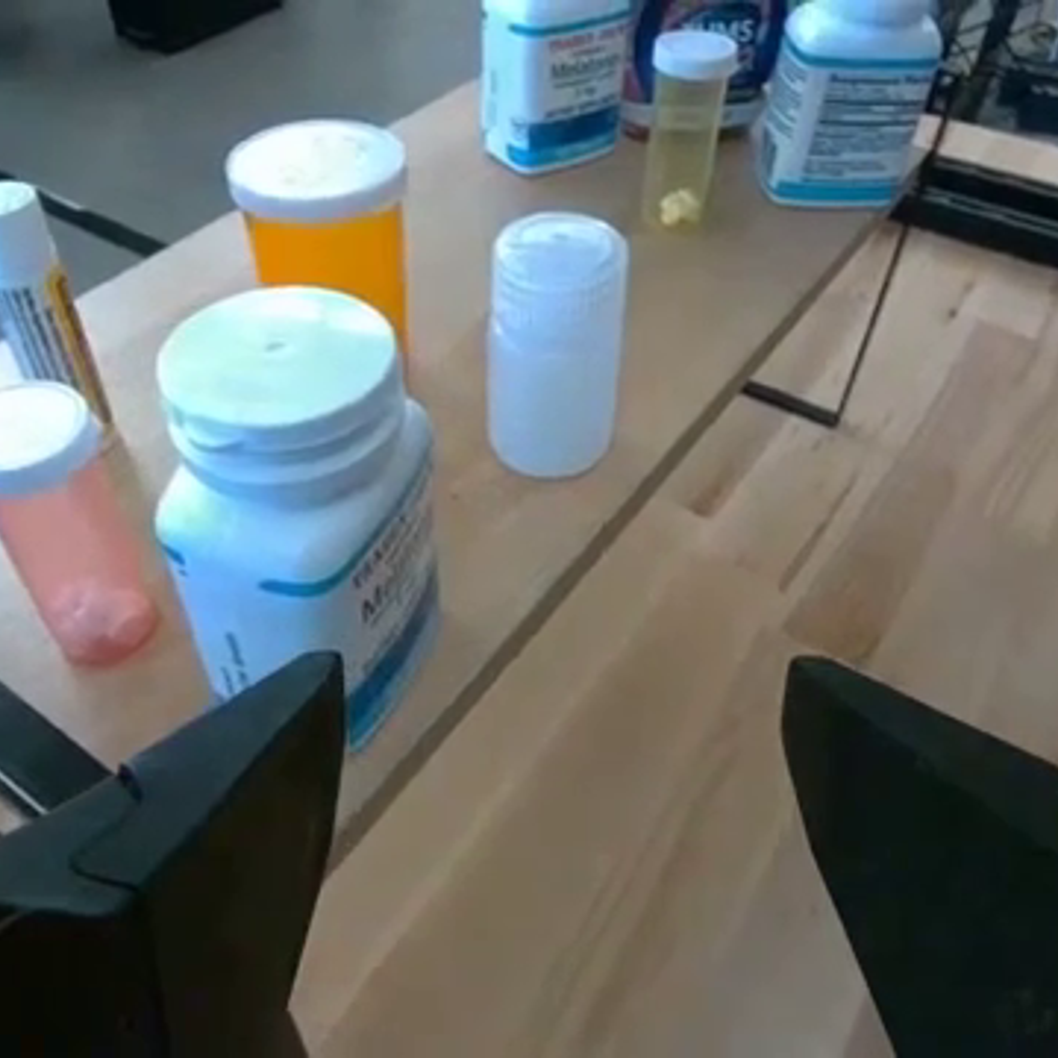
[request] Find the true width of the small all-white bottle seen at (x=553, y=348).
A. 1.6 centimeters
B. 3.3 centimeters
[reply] B
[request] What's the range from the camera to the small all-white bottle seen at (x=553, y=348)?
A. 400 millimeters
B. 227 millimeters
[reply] B
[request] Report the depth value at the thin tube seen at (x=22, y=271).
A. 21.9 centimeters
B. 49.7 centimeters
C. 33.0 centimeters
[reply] A
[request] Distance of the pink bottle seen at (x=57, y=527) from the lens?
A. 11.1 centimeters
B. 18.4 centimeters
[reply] B
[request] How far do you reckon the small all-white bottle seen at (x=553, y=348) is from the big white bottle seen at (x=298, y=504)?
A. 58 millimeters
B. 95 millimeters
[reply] B
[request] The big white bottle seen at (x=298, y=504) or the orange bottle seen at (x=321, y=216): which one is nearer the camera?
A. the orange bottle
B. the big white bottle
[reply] B
